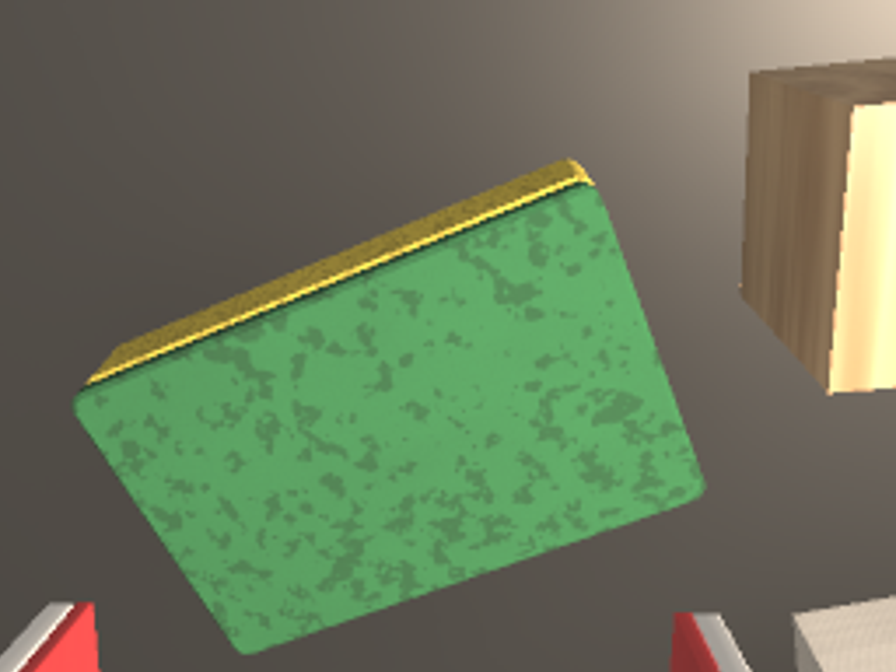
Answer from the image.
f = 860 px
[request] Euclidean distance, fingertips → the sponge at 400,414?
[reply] That's about 54 mm.
